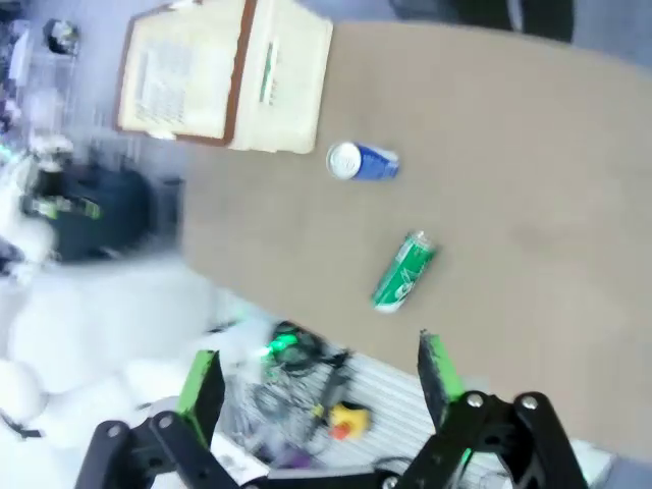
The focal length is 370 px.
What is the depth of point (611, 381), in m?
0.413
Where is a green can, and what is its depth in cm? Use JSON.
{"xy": [415, 255], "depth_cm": 53.7}
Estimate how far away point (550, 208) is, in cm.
44.9
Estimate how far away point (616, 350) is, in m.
0.408
